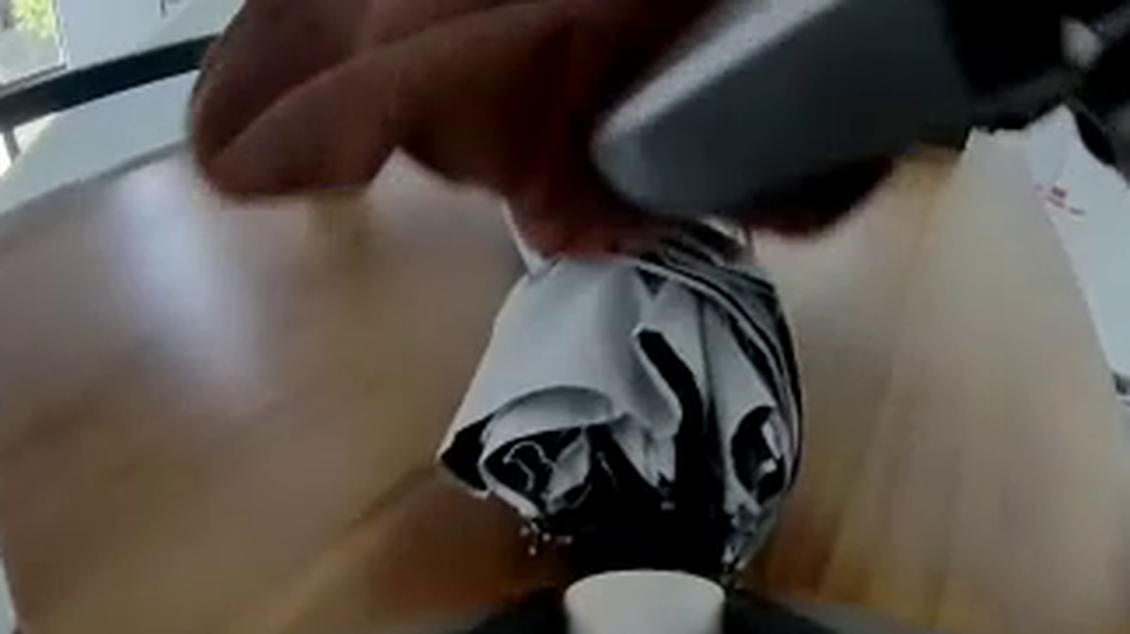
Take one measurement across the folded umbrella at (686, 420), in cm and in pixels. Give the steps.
True size ≈ 5.9 cm
Opposite edges: (499, 321), (796, 478)
Apparent size = √((796 - 499)² + (478 - 321)²) = 336 px
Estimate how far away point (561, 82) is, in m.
0.095
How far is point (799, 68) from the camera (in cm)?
7.9
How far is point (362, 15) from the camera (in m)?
0.095
